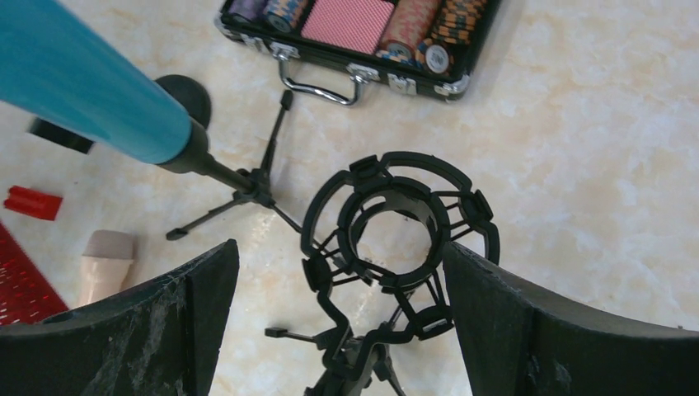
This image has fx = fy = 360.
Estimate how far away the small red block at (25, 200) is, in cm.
42.8
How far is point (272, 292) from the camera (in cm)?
36.7
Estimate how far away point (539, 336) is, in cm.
7.5
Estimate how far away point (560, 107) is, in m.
0.343
